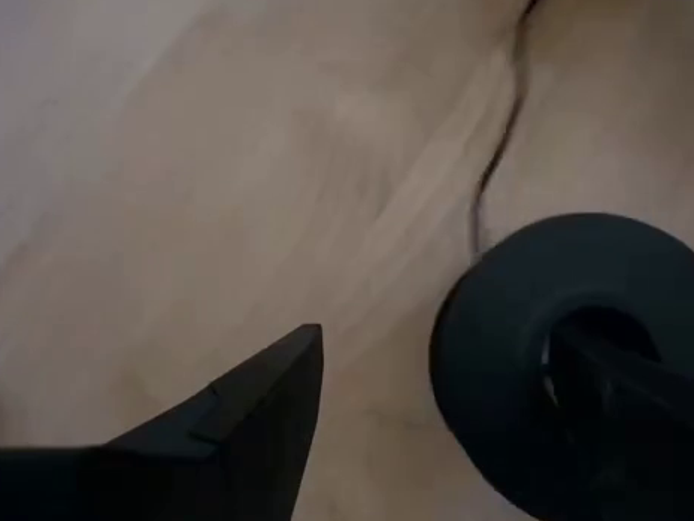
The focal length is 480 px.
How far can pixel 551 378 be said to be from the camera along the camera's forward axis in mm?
98

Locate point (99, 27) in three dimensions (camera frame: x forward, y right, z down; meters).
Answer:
(0.164, -0.080, -0.076)

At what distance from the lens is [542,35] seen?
0.151 m

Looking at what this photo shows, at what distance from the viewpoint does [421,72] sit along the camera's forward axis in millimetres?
151

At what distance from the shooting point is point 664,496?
0.208 feet

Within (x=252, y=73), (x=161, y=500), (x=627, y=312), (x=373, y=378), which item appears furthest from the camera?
(x=252, y=73)

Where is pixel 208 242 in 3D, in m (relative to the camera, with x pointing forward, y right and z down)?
(0.147, -0.041, -0.005)

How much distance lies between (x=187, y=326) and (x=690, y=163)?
0.523 ft

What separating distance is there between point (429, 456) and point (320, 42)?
0.426 feet

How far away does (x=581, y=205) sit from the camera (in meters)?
0.140

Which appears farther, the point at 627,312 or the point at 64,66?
the point at 64,66

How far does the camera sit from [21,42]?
165mm

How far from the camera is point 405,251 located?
0.142 meters

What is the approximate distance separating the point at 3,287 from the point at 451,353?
132 mm

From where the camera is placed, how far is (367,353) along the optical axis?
13.7cm

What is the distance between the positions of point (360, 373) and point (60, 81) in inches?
5.21

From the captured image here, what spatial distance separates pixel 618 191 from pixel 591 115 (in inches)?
1.01

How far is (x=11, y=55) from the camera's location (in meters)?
0.164

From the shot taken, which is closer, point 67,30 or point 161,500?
point 161,500

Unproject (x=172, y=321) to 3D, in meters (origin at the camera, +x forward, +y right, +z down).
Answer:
(0.144, -0.050, 0.018)

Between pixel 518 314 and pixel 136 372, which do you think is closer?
pixel 518 314

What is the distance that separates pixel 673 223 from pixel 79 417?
18.1 cm

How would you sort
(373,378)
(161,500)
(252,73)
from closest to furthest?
(161,500) → (373,378) → (252,73)
